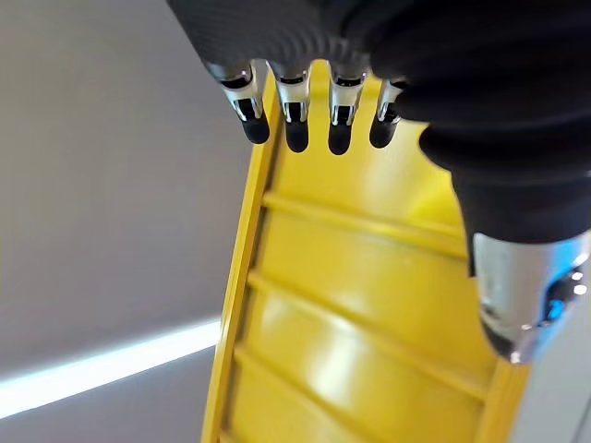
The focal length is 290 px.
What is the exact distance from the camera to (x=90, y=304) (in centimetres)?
91.5

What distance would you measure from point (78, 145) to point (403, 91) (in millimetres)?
1002

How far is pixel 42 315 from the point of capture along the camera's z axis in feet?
2.73

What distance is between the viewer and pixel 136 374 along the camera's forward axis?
107.4cm

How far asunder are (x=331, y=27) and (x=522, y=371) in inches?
14.60

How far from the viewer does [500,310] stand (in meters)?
0.17

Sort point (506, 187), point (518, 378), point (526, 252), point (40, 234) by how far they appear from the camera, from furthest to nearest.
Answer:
point (40, 234) → point (518, 378) → point (526, 252) → point (506, 187)

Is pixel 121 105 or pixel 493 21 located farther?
pixel 121 105

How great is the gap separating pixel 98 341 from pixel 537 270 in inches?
46.49

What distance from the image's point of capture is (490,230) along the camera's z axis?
0.13 m

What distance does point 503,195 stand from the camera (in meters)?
0.11

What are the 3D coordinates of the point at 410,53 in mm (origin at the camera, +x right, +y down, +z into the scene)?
(29, -48, 76)

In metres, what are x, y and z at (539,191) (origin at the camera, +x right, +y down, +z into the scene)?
(0.084, -0.016, 0.100)

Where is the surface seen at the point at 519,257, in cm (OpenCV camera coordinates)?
(9.9, 1.0, 13.1)

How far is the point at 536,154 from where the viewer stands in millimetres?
84

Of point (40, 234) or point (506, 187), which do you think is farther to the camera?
point (40, 234)

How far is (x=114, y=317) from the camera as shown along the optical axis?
3.195ft

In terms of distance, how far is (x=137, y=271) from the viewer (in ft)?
3.28

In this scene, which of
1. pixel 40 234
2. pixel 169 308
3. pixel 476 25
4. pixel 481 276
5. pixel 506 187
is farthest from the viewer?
pixel 169 308

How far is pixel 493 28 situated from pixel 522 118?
0.086 ft

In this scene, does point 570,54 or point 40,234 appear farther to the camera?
point 40,234

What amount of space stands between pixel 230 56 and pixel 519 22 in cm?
7.5

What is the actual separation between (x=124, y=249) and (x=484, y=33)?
1.09m
